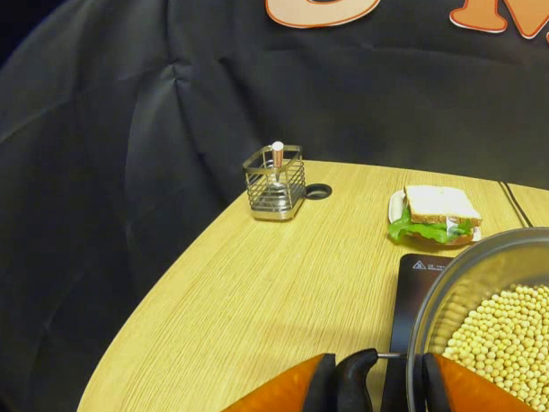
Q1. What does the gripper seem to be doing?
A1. It seems to be gripping the rim of a bowl of yellow beans.

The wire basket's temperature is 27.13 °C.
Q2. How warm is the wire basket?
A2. 27.13 °C

Q3. Need depth of the spot at (354, 411) from the camera. I need it in mm.
A3. About 89 mm

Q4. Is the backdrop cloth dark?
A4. Yes, it is.

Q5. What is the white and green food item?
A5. a sandwich with lettuce

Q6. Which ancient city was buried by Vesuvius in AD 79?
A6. Pompeii

Q7. Tell me by how much pixel (420, 182) is farther from the camera than pixel (291, 373). I need it in mm.
A7. About 421 mm

